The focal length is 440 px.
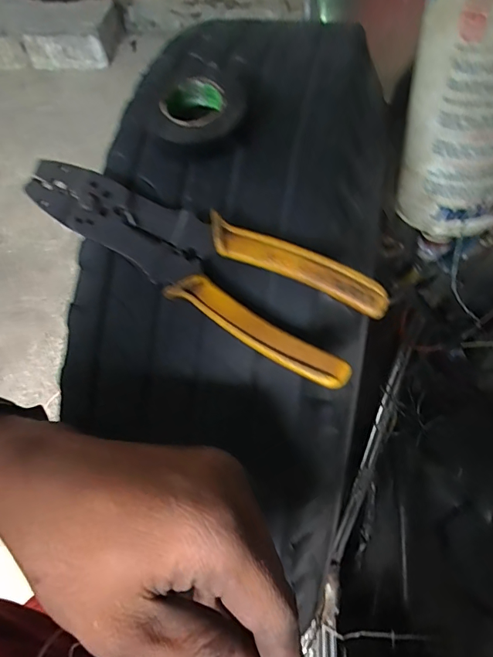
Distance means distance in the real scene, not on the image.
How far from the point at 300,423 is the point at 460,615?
2.217 ft

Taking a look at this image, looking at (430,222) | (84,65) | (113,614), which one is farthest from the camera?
(84,65)

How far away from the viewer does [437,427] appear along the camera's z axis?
0.851m

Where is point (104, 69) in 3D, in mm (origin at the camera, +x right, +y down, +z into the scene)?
(-746, -1360, 2336)

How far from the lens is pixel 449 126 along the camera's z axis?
28.5 centimetres

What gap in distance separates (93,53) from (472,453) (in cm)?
239.8

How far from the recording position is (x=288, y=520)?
265mm

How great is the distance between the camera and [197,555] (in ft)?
0.485

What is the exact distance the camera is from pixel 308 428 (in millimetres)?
246

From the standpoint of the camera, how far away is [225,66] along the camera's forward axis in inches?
12.28

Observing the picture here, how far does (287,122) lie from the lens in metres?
0.279

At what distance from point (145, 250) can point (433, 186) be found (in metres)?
0.211

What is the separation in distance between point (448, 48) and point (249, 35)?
0.151 meters

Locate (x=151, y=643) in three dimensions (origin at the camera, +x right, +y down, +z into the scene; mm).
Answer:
(-34, 112, 158)

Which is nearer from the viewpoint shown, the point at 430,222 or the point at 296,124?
the point at 296,124

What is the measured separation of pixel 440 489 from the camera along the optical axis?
0.809 meters

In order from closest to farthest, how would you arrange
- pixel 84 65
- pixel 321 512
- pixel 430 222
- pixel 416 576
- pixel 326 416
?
pixel 326 416
pixel 321 512
pixel 430 222
pixel 416 576
pixel 84 65

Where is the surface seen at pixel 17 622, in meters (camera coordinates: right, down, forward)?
(-0.164, 0.211, 0.319)

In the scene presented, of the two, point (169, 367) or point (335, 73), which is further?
point (335, 73)

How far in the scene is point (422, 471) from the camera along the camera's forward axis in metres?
0.816

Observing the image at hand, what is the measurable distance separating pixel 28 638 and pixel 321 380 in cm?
27.9

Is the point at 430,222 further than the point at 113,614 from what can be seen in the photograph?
Yes

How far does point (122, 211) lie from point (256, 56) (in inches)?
6.68
